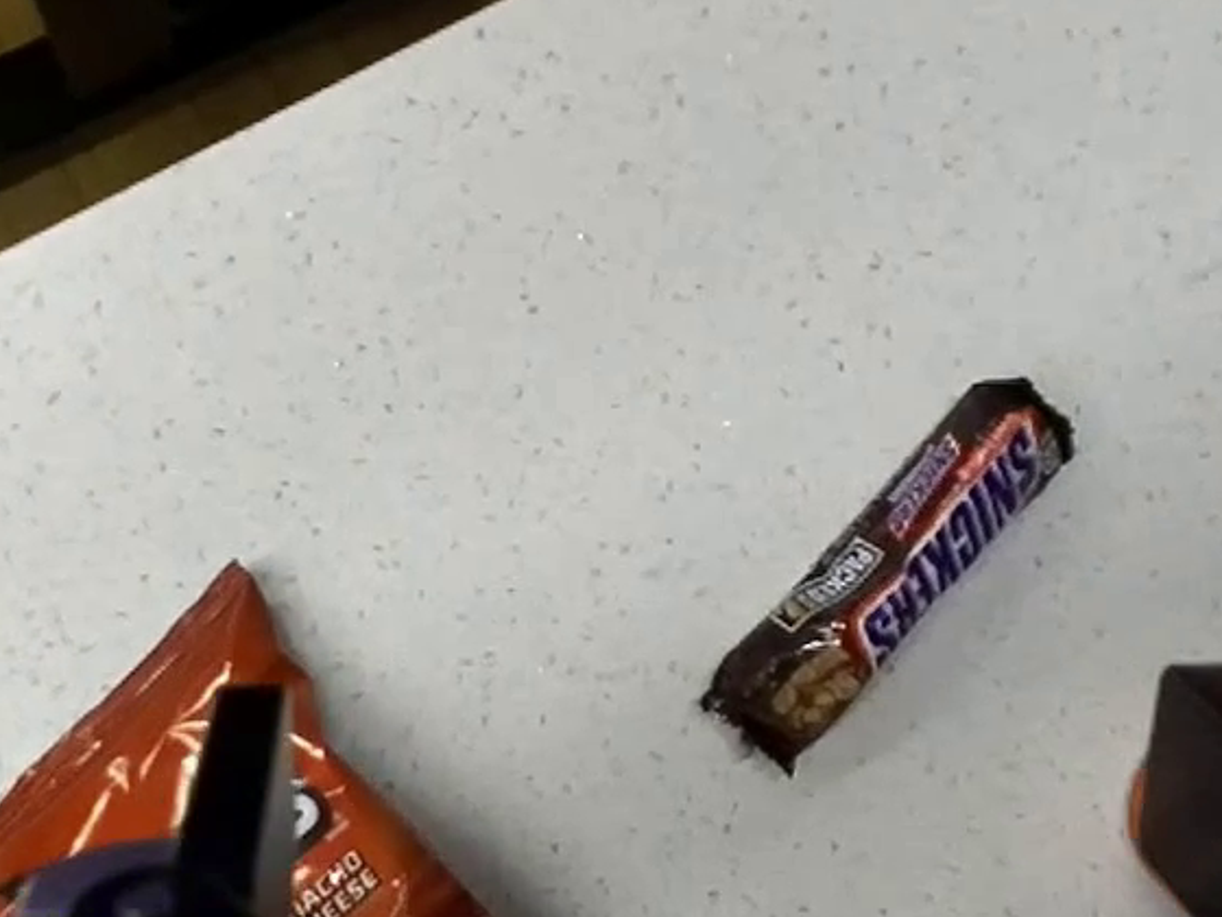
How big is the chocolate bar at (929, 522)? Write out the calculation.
Real size ≈ 12.5 cm
Endpoints: (742, 732), (1040, 398)
Apparent size = √((1040 - 742)² + (732 - 398)²) = 448 px
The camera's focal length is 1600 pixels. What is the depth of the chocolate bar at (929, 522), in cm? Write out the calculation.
Depth = focal length × real size / apparent size = 1600 × 12.5 / 448 = 44.6 cm
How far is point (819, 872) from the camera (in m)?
0.47
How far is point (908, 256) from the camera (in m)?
0.46
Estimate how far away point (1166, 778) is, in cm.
15.7
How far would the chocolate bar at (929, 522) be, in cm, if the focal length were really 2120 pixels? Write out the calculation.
Depth = focal length × real size / apparent size = 2120 × 12.5 / 448 = 59.2 cm
